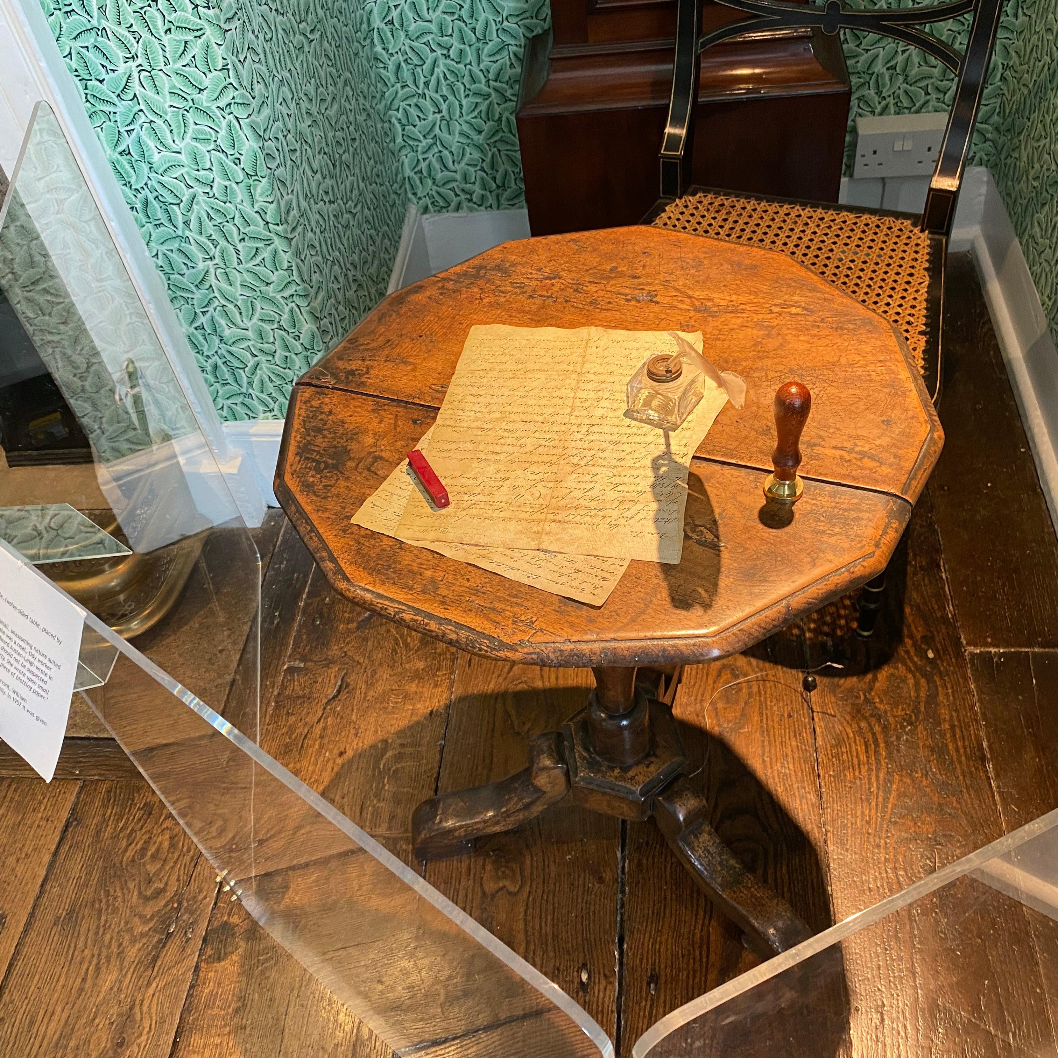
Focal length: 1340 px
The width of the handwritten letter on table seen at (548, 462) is 8.5 inches.
